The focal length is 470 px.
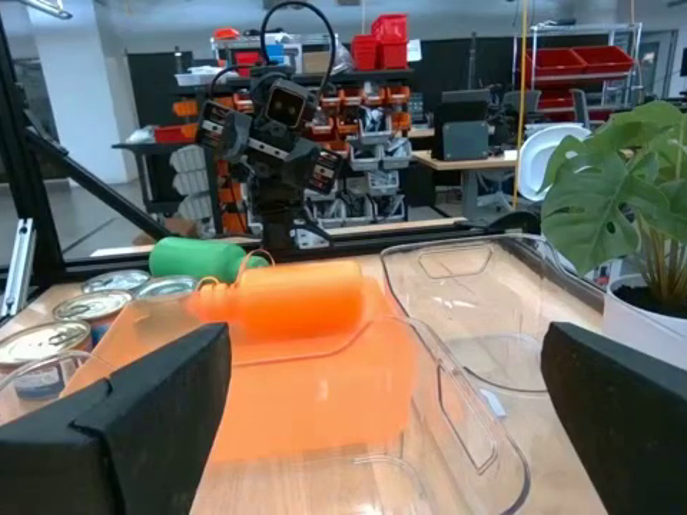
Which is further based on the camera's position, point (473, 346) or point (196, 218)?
point (196, 218)

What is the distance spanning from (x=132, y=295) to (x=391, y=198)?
1.783 meters

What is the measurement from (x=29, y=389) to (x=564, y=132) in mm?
2204

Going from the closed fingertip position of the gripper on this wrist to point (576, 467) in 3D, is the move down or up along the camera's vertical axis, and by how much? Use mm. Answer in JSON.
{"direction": "down", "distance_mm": 127}

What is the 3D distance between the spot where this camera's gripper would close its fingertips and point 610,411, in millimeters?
47

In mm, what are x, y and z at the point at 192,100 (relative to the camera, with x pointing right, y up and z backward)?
(-802, 832, -2468)

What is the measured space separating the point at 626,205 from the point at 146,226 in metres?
0.650

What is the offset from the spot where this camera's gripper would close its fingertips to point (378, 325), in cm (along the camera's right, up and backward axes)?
(2.8, -5.5, -40.2)

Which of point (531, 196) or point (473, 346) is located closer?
point (473, 346)

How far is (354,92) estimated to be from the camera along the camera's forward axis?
2084 millimetres

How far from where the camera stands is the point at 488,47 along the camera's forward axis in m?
3.686

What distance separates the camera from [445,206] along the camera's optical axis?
3.663 meters

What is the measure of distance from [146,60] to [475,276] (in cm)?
342.7

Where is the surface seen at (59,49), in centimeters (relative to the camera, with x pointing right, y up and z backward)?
(-229.9, 168.4, -373.1)

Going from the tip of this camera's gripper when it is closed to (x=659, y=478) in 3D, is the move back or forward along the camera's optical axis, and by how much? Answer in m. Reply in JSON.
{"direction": "back", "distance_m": 0.037}

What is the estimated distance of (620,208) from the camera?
0.330m

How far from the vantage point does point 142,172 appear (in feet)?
11.205

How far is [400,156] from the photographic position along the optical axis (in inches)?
84.03

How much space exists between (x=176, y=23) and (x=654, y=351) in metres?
3.993

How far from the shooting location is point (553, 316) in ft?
1.747

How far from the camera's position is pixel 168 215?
3.417 meters

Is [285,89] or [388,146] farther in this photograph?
[388,146]

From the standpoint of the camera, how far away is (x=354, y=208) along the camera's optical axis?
226.3 centimetres

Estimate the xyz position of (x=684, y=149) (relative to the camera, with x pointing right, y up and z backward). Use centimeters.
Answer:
(21.8, 6.9, -29.6)

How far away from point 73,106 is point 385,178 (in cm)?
311.1

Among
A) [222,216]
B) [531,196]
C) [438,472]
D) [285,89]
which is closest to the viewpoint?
[438,472]

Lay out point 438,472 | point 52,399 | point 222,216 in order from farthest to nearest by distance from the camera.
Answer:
1. point 222,216
2. point 52,399
3. point 438,472
